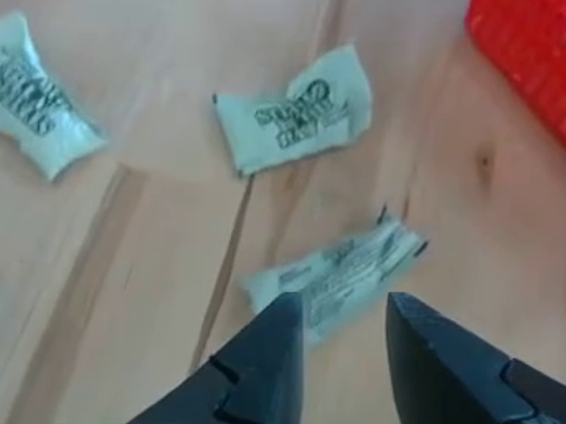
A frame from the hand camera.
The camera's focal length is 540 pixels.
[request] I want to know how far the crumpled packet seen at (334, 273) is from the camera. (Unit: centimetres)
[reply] about 17.0 cm
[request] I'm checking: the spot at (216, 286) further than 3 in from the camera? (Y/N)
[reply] Y
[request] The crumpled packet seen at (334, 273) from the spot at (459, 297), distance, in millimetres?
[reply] about 45 mm
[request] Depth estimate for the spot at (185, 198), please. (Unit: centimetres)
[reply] about 18.1 cm
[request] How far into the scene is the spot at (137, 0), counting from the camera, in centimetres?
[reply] about 21.3 cm
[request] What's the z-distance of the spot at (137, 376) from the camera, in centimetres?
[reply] about 15.5 cm
